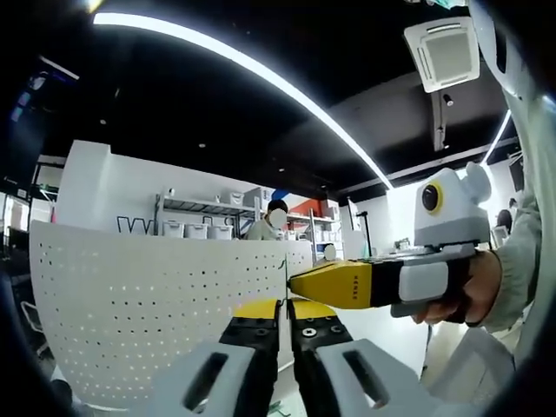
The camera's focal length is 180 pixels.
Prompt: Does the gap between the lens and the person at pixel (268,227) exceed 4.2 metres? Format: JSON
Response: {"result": false}

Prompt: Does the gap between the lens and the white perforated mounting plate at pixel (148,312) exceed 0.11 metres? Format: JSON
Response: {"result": true}

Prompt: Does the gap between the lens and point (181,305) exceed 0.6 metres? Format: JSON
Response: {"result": false}

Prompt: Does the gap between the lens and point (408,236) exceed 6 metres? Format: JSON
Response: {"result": false}

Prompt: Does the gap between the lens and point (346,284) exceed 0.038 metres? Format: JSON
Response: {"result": true}

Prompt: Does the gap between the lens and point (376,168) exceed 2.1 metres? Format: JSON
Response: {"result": true}

